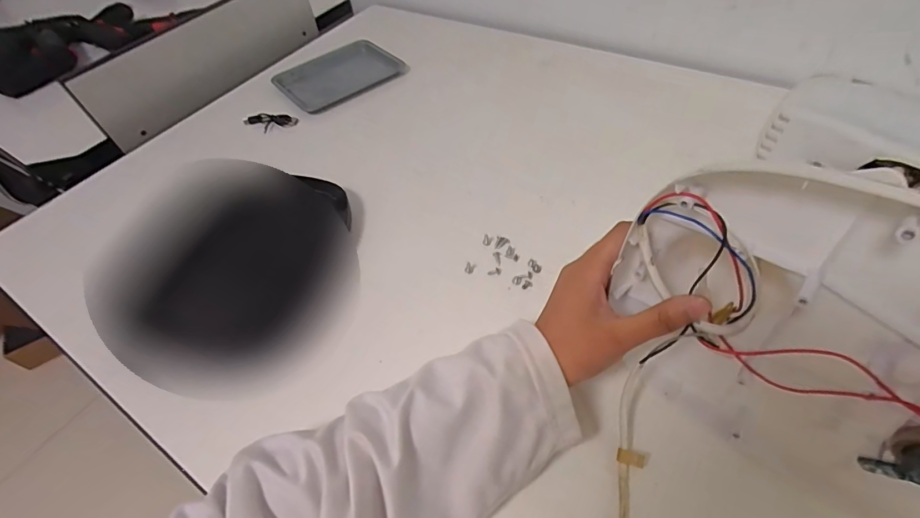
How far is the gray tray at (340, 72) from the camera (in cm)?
63.2
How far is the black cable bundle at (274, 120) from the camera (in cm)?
57.0
